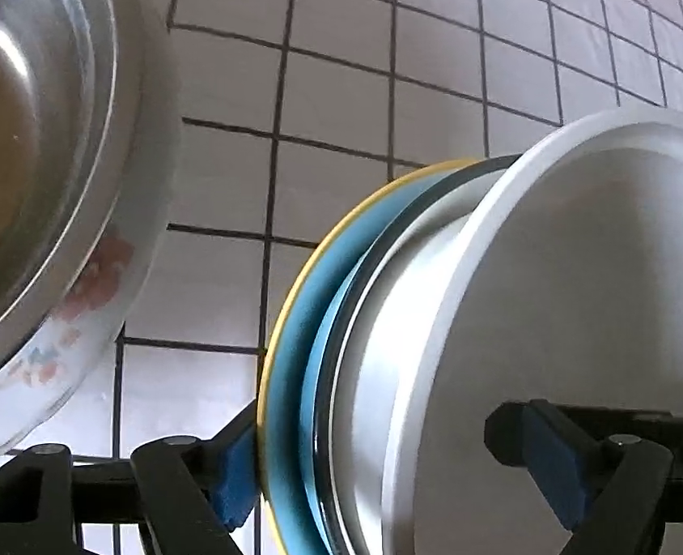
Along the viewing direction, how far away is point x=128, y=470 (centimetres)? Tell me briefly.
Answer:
About 9 cm.
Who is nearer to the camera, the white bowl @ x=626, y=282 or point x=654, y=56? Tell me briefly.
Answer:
The closer one is the white bowl @ x=626, y=282.
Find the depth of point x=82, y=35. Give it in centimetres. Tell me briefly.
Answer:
Maybe 15 cm.
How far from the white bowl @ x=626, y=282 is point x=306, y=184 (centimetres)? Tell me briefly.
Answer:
roughly 12 cm
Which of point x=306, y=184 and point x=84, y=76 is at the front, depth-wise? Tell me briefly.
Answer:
Looks like point x=84, y=76.
